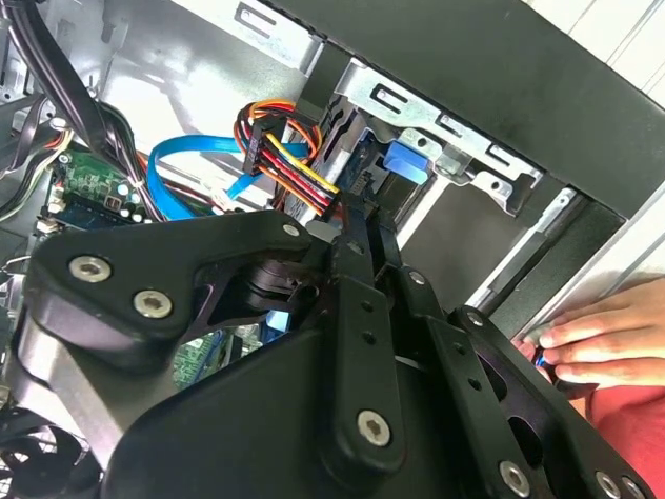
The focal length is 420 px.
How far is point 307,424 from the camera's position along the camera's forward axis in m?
0.067

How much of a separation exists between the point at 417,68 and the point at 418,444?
0.105m

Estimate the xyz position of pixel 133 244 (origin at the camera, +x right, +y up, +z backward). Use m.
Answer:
(-0.038, 0.001, -0.079)

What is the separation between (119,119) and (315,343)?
0.690 ft

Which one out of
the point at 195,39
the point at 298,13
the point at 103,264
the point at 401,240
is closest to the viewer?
the point at 103,264

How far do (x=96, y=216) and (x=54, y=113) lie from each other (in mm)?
77

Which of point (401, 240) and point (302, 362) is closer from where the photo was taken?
point (302, 362)

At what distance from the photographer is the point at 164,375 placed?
71 mm

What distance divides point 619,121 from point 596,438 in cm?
10.5

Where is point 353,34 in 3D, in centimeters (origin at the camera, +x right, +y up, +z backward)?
(0.6, 6.3, -12.1)

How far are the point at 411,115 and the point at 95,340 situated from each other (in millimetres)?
113

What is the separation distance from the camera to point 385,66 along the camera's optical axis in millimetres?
126

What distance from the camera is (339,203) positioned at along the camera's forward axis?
15.0 centimetres

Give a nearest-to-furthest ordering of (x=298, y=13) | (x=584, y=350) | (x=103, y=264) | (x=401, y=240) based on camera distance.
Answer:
(x=103, y=264) < (x=298, y=13) < (x=401, y=240) < (x=584, y=350)

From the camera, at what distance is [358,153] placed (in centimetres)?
16.5

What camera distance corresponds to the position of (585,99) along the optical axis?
13.4 centimetres

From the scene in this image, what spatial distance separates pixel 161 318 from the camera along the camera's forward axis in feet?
0.224

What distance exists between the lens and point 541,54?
12.6 cm

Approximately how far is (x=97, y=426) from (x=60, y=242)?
31 mm

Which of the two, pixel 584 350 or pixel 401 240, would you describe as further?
pixel 584 350

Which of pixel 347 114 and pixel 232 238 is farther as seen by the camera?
pixel 347 114

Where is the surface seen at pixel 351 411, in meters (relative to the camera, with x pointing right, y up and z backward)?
(0.003, -0.025, -0.064)

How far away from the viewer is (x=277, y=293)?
11.2cm
